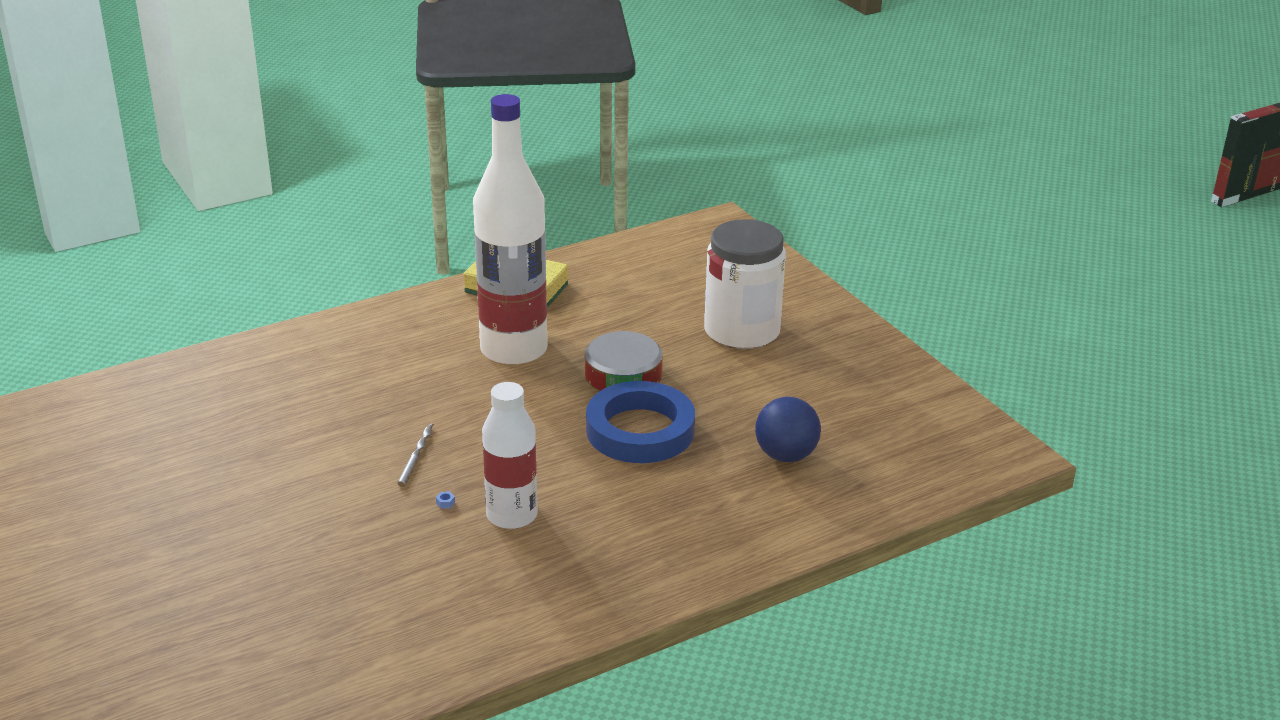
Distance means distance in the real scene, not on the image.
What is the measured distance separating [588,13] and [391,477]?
204.2cm

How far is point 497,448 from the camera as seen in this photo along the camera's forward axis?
4.966 feet

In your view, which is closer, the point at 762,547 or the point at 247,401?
the point at 762,547

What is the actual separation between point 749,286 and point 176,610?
69.6cm

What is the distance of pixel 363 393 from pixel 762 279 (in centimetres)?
45.1

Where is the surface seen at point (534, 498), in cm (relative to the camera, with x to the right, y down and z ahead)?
(-10.2, 13.4, 156.4)

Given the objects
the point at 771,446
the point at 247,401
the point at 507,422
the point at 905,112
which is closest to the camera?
the point at 507,422

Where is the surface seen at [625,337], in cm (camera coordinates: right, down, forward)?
(-1.6, -2.5, 178.6)

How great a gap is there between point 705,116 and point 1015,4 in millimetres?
1239

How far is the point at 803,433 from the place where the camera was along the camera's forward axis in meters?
1.619

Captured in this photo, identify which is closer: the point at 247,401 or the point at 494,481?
the point at 494,481

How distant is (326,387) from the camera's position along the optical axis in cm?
175.9

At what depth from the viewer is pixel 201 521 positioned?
5.142ft

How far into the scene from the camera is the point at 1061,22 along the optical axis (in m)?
4.690

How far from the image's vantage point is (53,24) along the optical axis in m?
3.264

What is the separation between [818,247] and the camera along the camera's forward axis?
3.575m

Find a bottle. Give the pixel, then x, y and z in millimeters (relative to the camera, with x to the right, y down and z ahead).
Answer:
(510,246), at (-137, -120, 1719)

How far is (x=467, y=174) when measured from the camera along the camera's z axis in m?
3.843
